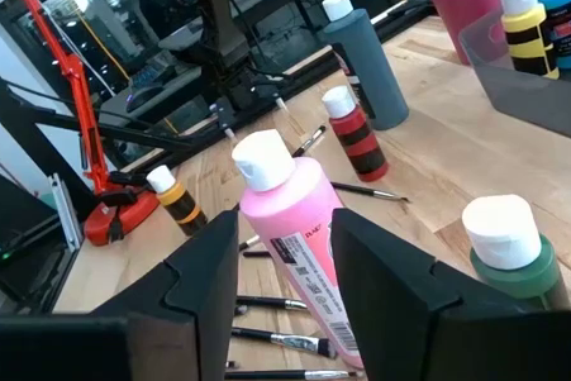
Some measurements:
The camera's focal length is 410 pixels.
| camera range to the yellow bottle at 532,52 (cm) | 39 |
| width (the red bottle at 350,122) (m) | 0.03 |
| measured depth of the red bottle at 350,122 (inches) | 16 |
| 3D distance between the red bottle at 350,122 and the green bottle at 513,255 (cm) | 24 |
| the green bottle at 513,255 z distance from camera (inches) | 7 |
